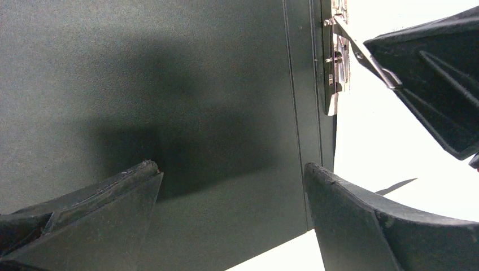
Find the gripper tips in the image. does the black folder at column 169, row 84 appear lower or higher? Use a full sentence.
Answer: The black folder at column 169, row 84 is higher in the image.
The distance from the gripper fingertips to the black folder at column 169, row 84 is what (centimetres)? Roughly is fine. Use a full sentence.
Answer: The straight-line distance between the gripper tips and the black folder at column 169, row 84 is 6 cm.
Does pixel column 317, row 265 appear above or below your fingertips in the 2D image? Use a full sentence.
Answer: Pixel column 317, row 265 appears below the fingertips in the 2D image.
